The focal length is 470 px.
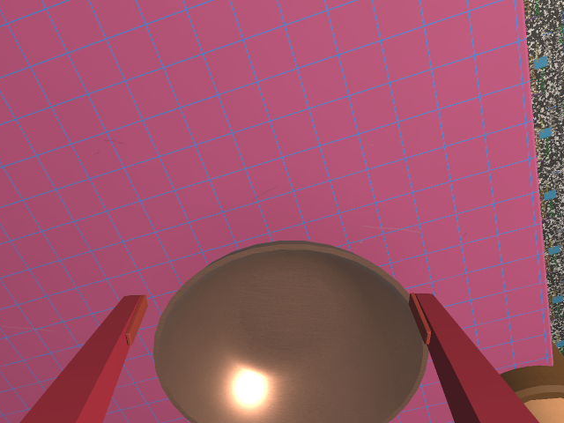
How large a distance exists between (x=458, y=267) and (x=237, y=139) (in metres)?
0.15

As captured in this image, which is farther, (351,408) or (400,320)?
(351,408)

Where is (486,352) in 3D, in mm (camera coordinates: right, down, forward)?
(136, 93, 315)

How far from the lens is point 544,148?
1119 millimetres

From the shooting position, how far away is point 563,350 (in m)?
1.39

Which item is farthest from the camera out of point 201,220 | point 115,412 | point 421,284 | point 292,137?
point 115,412

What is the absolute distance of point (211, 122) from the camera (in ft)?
0.80

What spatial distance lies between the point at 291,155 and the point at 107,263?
5.11 inches

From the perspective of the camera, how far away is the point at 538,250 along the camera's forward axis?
28.1 centimetres

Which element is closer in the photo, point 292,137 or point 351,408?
point 292,137

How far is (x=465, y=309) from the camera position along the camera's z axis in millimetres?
299

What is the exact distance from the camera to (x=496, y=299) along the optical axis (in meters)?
0.30

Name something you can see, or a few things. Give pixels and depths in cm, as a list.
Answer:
- bowl (290,339): 30.3 cm

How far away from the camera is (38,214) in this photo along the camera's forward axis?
0.27 m

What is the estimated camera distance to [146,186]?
0.26 meters

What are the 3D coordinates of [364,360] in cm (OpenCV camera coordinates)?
(5.1, 9.3, 29.4)

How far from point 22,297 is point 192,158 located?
0.15 m
